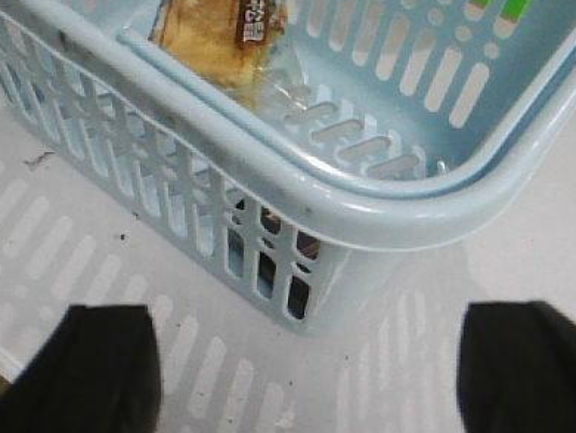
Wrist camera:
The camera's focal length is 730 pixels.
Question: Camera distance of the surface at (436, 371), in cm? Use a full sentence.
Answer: From the lens, the surface at (436, 371) is about 40 cm away.

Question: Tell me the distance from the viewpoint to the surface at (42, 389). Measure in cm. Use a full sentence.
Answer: The range from the camera to the surface at (42, 389) is 9 cm.

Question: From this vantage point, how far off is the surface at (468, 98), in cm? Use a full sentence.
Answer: Seen from the camera, the surface at (468, 98) lies at a depth of 45 cm.

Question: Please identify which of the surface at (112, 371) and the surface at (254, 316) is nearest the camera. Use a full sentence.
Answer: When the surface at (112, 371) and the surface at (254, 316) are compared by distance to the camera, the closer is the surface at (112, 371).

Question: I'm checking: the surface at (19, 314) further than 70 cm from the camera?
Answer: no

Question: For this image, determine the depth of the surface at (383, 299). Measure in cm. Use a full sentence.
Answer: Seen from the camera, the surface at (383, 299) lies at a depth of 42 cm.

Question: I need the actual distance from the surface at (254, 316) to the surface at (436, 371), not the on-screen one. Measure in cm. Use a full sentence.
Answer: The surface at (254, 316) and the surface at (436, 371) sit about 10 cm from each other.

